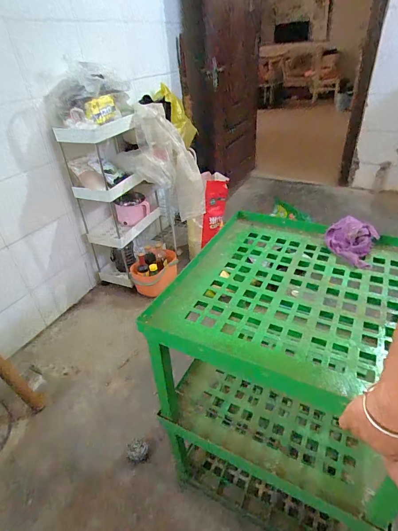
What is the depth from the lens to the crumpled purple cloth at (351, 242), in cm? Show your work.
Opposite edges: (326, 230), (371, 249)
Actual span across the view ≈ 11.6 cm
Span in pixels = sqrt((371 - 326)^2 + (249 - 230)^2) = 49 px
Focal length ≈ 310 px
Depth = focal length * actual span / span in pixels = 310 * 11.6 / 49 = 73.4 cm
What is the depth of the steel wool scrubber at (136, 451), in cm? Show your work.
Opposite edges: (137, 439), (137, 464)
Actual span across the view ≈ 8.3 cm
Span in pixels = 464 - 439 = 25 px
Depth = focal length * actual span / span in pixels = 310 * 8.3 / 25 = 102.9 cm
